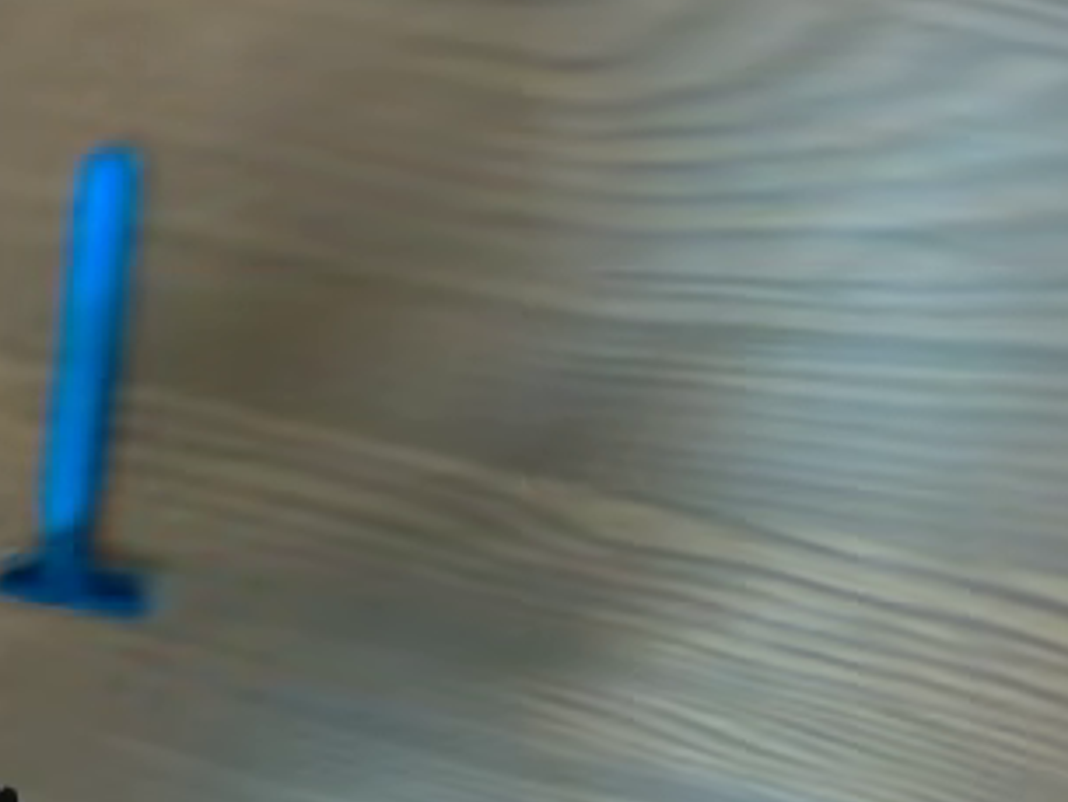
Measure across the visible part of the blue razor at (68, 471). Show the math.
Physical span ≈ 9.7 cm
Edge pixels: (68, 225), (68, 607)
Apparent span = 607 − 225 = 382 px
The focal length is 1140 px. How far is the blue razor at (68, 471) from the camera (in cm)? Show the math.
Distance from the camera = focal length × physical span / apparent span = 1140 × 9.7 / 382 = 28.9 cm
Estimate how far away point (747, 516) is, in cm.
28.1
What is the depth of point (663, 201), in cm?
27.0
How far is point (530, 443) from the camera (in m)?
0.281
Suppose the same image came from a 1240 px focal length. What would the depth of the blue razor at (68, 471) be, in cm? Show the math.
Distance from the camera = focal length × physical span / apparent span = 1240 × 9.7 / 382 = 31.5 cm
